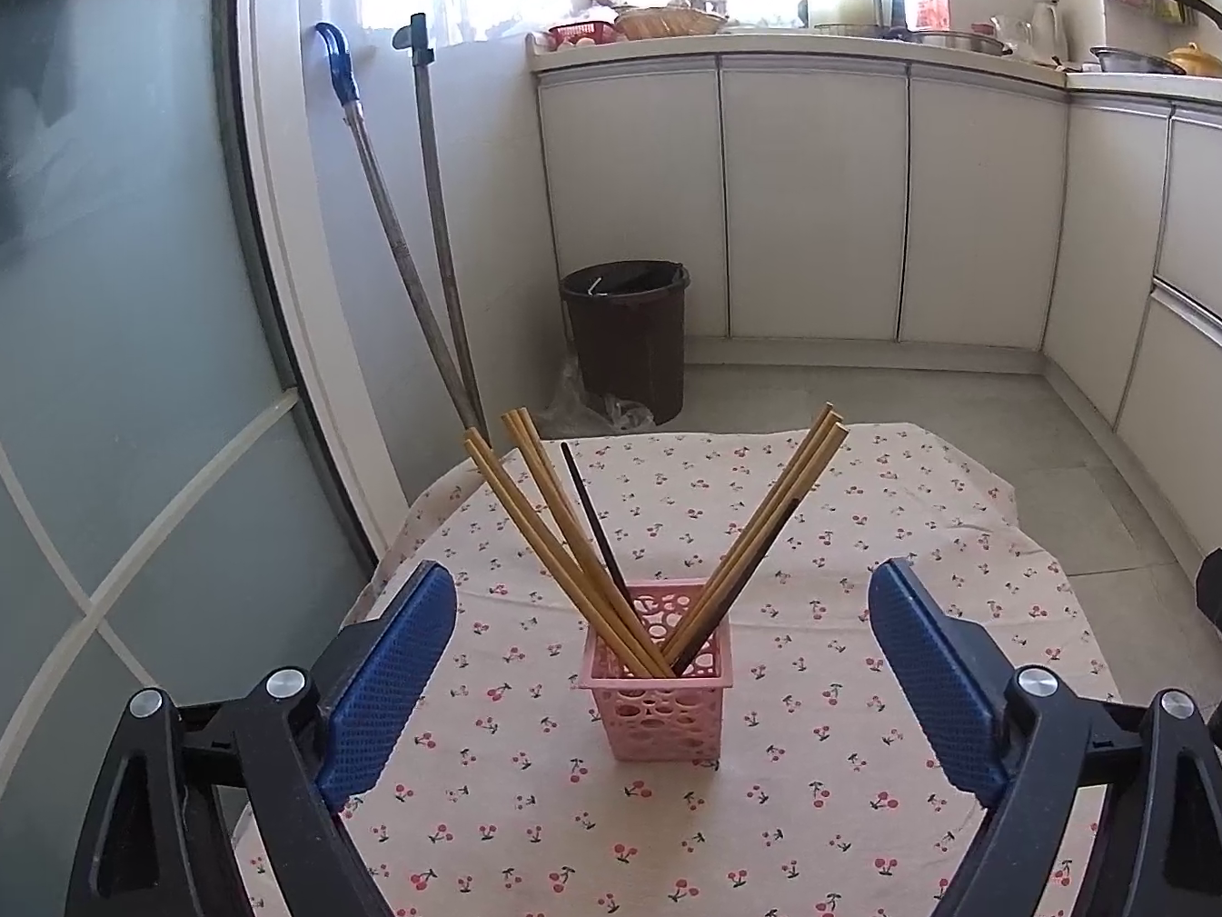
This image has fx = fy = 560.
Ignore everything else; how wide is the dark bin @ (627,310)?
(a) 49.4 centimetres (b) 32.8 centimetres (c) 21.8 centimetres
(c) 21.8 centimetres
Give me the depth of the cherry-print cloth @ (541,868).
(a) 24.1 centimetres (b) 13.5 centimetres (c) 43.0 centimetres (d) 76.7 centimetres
(a) 24.1 centimetres
